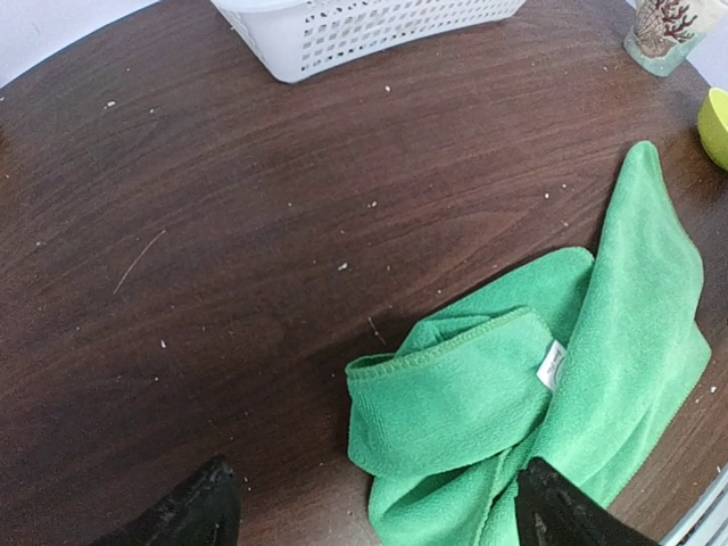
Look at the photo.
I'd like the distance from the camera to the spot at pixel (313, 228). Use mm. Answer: 238 mm.
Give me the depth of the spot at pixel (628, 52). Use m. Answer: 0.348 m.
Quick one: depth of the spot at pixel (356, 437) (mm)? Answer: 184 mm.
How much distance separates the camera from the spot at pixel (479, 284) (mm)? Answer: 234 mm.
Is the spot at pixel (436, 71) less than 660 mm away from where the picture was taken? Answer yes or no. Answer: Yes.
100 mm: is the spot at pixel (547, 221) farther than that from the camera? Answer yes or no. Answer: Yes.
